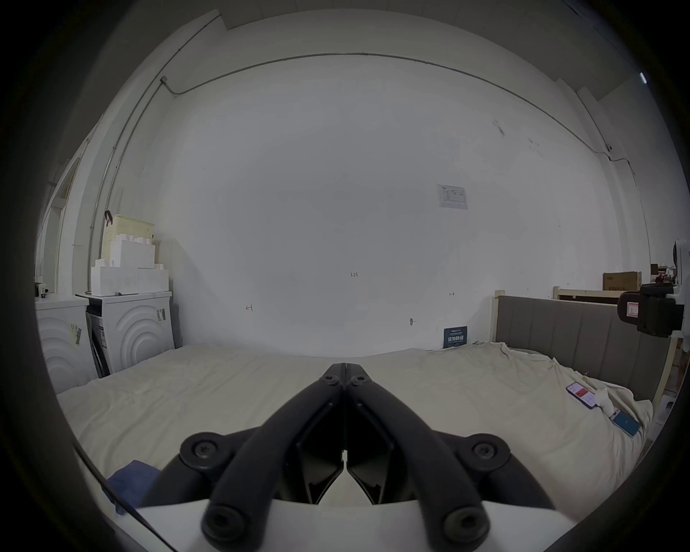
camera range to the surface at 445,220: 1.16 m
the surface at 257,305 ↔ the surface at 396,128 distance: 1.52 m
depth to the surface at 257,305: 1.15 m
